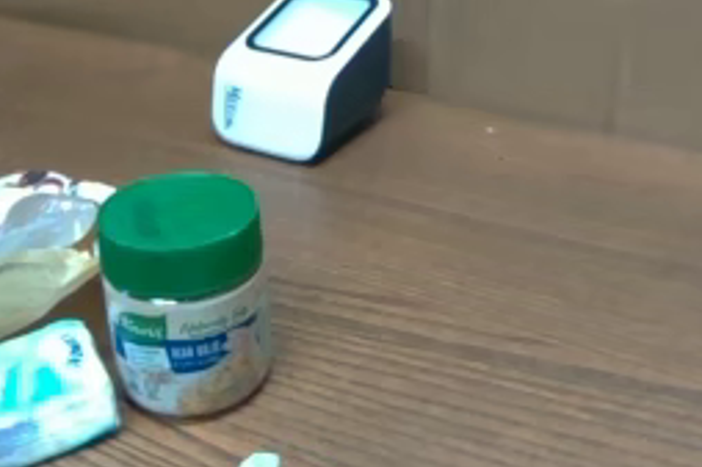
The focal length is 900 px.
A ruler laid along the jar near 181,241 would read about ten centimetres.
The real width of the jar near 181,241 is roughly six centimetres.
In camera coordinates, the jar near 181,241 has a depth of thirty-four centimetres.
